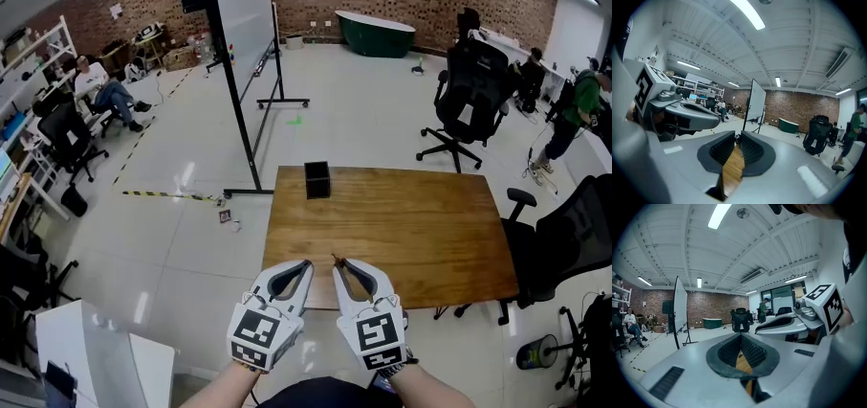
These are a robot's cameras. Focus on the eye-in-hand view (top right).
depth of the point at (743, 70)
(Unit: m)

3.008 metres

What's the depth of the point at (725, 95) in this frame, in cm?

635.1 centimetres

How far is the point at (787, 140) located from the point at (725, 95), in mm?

6140 millimetres

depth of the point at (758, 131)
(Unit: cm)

214.1 centimetres

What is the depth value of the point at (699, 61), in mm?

2432 millimetres

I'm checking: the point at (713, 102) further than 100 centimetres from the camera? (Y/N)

Y

